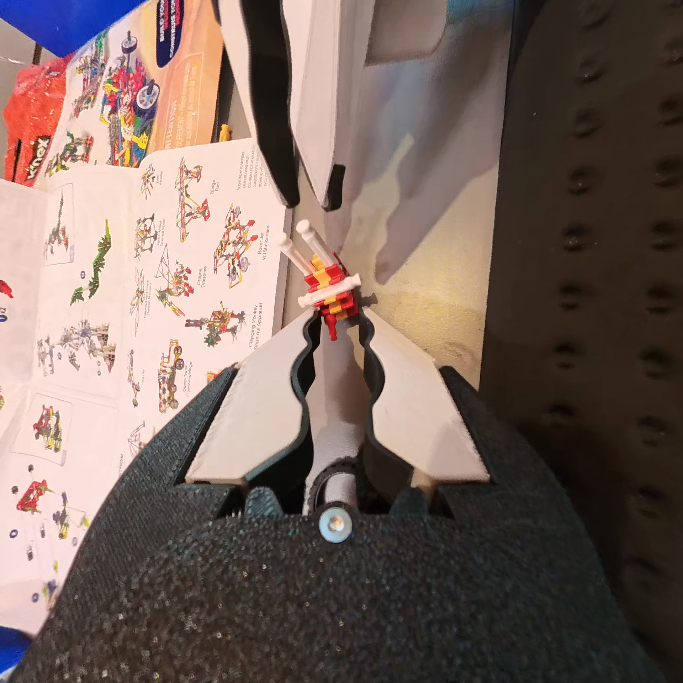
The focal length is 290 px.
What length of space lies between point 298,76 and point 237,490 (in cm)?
11.1

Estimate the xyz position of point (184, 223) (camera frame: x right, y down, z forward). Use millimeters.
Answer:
(-106, -79, 194)

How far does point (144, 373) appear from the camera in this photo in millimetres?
199

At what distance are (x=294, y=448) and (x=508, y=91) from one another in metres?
0.17

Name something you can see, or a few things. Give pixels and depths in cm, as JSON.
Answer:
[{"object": "folded-out instruction sheet", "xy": [166, 295], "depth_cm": 19.5}, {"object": "red toy box", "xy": [33, 111], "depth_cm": 32.0}]

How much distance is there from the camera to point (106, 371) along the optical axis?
0.23 meters

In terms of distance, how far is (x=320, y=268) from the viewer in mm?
142

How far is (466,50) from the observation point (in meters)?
0.15

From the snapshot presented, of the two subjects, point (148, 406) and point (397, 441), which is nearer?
point (397, 441)

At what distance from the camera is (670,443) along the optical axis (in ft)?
0.30

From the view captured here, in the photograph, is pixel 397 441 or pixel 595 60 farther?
pixel 595 60

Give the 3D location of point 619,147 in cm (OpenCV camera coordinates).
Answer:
(9.9, -6.9, 10.2)

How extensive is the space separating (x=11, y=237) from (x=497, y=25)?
1.334 feet

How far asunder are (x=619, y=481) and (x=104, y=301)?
322 mm

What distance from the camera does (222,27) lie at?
107mm

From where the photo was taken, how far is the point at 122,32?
0.25m

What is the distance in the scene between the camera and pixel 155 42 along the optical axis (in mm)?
232

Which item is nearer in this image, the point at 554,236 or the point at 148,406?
the point at 554,236
